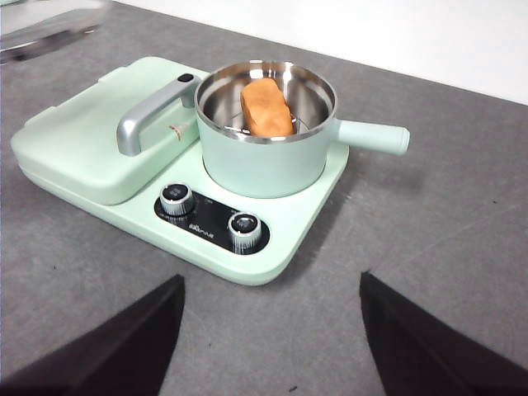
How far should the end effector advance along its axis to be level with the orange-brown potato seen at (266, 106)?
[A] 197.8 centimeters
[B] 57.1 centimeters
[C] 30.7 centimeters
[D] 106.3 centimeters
C
